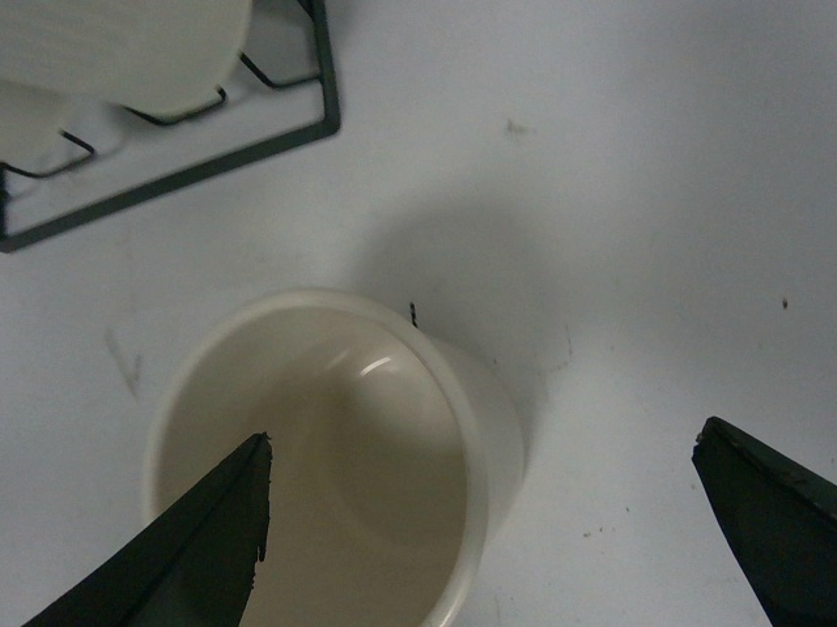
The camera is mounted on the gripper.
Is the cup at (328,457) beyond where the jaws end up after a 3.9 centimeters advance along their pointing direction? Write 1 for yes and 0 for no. 1
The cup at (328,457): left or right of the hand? left
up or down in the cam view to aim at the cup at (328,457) down
